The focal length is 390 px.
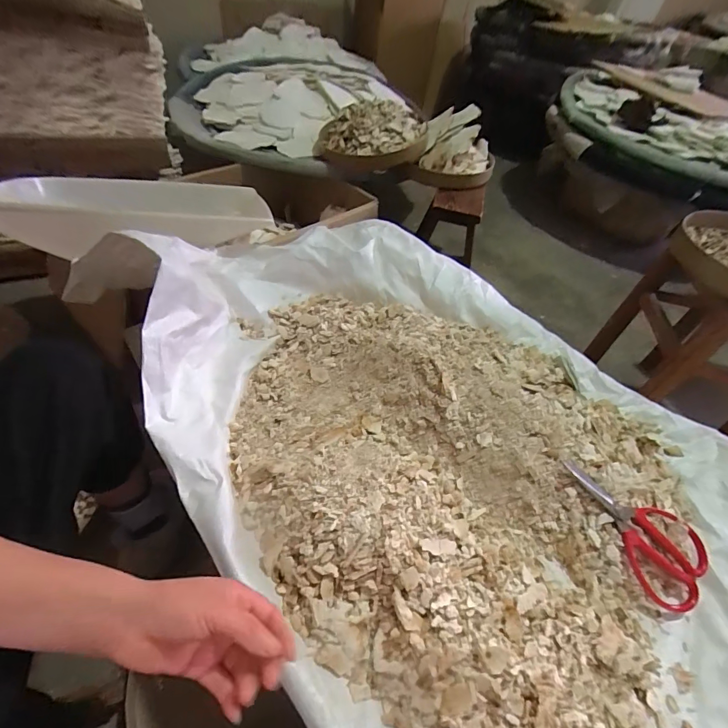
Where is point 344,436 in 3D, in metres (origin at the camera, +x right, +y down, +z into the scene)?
(-0.025, 0.093, 0.505)

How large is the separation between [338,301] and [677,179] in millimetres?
1408

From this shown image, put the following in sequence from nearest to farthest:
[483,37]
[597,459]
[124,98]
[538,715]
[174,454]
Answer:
1. [538,715]
2. [174,454]
3. [597,459]
4. [124,98]
5. [483,37]

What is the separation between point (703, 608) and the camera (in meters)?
0.422

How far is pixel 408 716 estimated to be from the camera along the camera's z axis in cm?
32.6

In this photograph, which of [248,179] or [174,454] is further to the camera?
[248,179]

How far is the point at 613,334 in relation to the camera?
3.213 feet

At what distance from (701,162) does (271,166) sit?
1383 mm

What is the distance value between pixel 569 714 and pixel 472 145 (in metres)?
1.240

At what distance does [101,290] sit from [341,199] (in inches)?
28.67

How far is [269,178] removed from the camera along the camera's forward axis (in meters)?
1.123

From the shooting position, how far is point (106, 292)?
57.4cm

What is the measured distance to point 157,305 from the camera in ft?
1.526

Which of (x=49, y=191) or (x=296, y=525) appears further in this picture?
(x=49, y=191)

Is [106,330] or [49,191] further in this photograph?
[49,191]

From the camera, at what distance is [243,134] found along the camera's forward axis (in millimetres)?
1267

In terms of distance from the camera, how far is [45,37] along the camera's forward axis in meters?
0.785

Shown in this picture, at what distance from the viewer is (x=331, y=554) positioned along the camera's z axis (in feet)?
1.264

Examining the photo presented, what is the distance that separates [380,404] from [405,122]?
1.008 meters

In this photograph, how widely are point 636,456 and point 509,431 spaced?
16.8cm

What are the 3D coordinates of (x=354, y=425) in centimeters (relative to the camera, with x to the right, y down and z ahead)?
(-1.3, 8.3, 52.6)

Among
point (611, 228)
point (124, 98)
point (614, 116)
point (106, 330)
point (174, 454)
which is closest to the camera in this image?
point (174, 454)

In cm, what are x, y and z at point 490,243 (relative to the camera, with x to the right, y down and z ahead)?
(52.4, -49.7, 162.3)
